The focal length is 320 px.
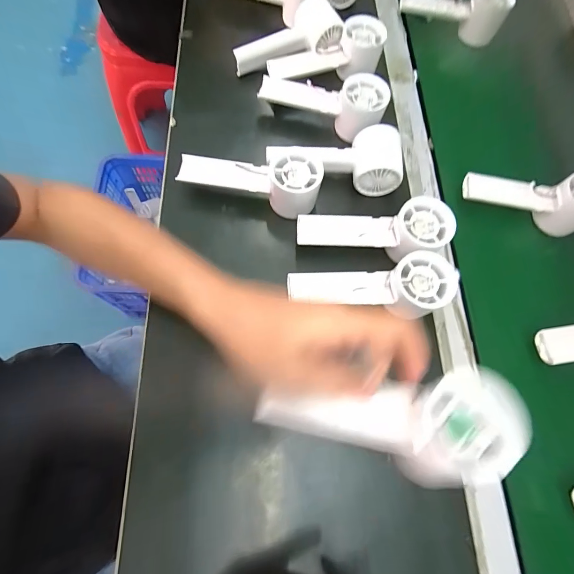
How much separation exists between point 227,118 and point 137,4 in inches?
19.73

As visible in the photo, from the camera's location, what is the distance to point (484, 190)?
1.267 ft

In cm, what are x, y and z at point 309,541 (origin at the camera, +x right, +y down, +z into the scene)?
(2.1, 24.6, 31.2)

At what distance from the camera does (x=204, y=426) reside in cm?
43.8

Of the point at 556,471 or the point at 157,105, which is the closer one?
the point at 556,471

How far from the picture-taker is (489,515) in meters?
0.309

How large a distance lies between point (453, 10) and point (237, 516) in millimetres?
794

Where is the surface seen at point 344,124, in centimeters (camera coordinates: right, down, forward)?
(7.3, -20.5, 40.8)

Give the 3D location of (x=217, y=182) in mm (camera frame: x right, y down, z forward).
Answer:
(-76, -115, 354)

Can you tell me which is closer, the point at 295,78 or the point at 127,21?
the point at 295,78

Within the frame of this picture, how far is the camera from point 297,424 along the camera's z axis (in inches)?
8.13

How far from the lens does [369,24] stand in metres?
0.430

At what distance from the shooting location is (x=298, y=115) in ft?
1.449

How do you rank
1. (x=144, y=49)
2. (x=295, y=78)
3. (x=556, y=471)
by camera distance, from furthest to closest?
1. (x=144, y=49)
2. (x=556, y=471)
3. (x=295, y=78)

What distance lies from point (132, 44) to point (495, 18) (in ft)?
2.527

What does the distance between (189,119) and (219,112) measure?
41mm

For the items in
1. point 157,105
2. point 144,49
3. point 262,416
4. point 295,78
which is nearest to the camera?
point 262,416

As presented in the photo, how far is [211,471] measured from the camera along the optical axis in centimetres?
42.2

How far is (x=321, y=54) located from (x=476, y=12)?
0.275 meters

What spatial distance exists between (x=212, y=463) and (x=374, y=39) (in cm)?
60.5

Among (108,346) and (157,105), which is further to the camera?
(157,105)

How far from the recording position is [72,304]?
2.662ft

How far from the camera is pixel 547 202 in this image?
1.257 ft
